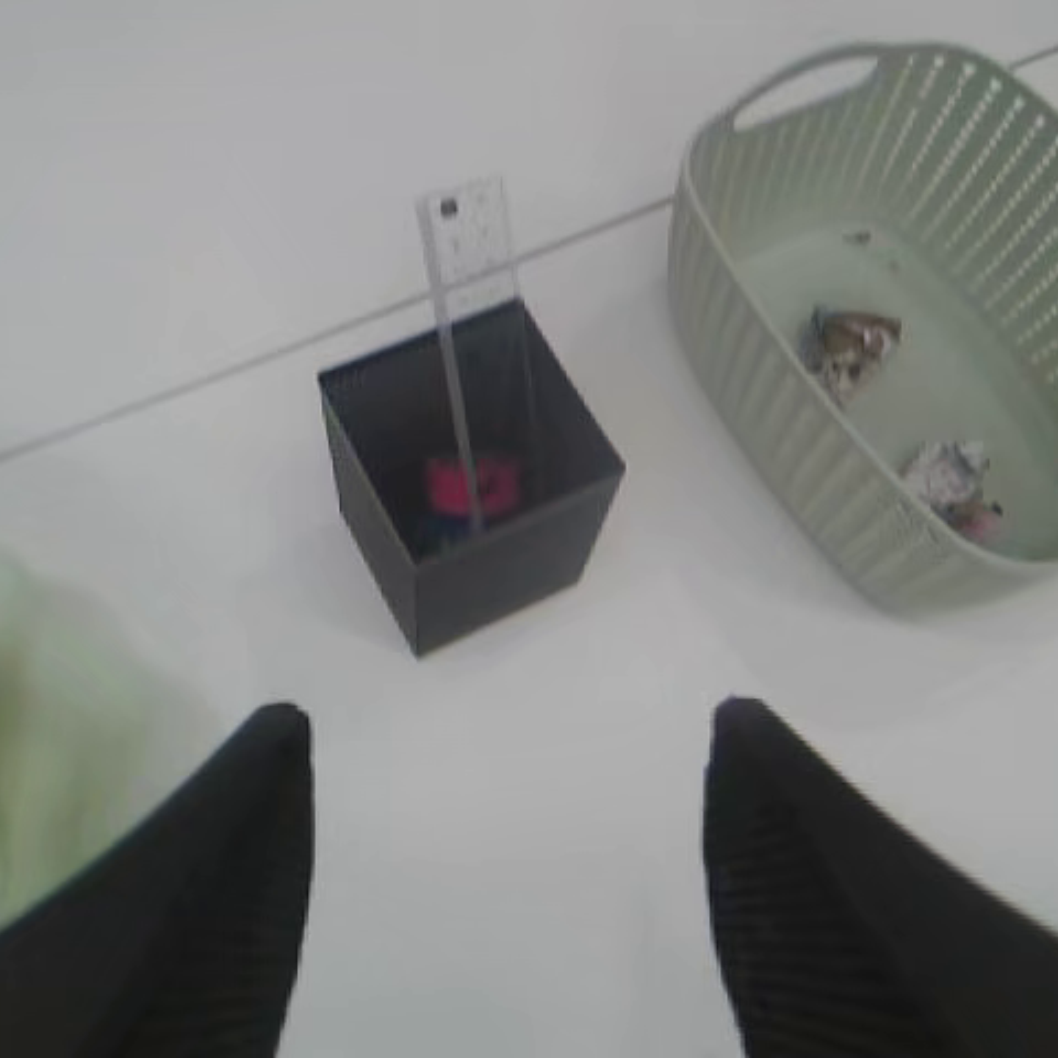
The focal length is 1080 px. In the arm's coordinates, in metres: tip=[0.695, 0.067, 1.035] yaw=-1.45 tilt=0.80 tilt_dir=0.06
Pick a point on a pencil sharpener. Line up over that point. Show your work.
Pencil sharpener: pixel (470, 479)
Going straight down, the gripper lands at: (441, 923)
Gap right in the picture ≈ 0.004 m
Gap up in the picture ≈ 0.138 m
Picture right, in the arm's axes = (cos(yaw), sin(yaw)) = (cos(-1.45), sin(-1.45)) = (0.121, -0.993)
Picture up, in the arm's axes = (-sin(yaw), cos(yaw)) = (0.993, 0.121)
Move = gap right × picture right + gap up × picture up = 0.004 × (0.121, -0.993) + 0.138 × (0.993, 0.121) = (0.138, 0.013) m
Target = tip + move = (0.695, 0.067) + (0.138, 0.013) = (0.833, 0.080) m
Length of the move = √(0.138² + 0.013²) = 0.139 m
Lined up before moving (within 0.02 m)? 0.139 ≥ 0.02, so no
